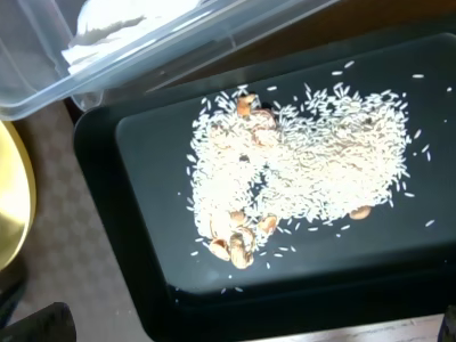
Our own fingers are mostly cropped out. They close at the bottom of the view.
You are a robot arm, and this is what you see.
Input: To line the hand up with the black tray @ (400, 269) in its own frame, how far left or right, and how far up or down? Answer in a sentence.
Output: Move the gripper 11.4 centimeters to the right and 9.5 centimeters down.
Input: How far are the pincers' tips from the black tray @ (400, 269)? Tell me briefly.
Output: 22.4 centimeters in a straight line.
